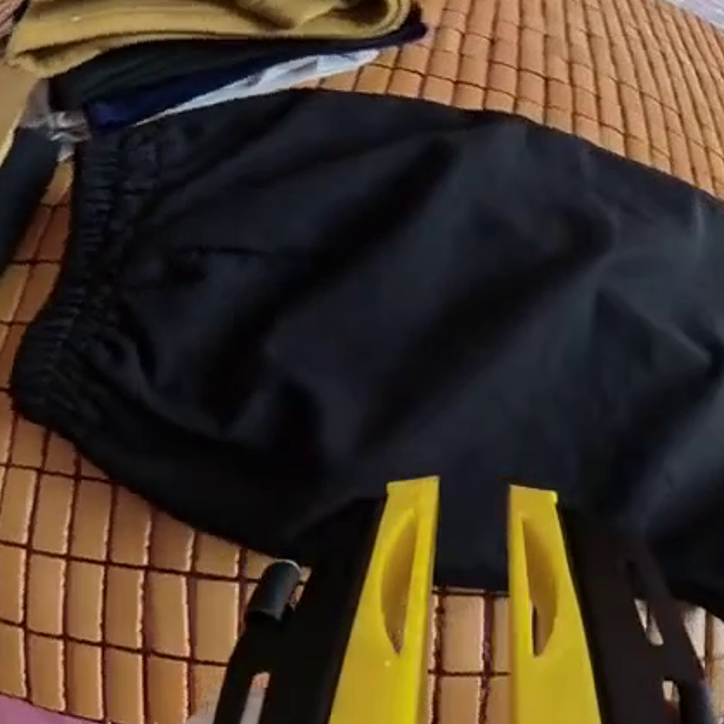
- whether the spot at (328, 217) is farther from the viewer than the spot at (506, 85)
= no
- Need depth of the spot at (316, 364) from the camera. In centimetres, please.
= 22.3
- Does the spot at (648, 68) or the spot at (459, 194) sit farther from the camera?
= spot at (648, 68)
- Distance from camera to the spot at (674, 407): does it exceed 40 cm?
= no
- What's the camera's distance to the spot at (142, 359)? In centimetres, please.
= 22.3
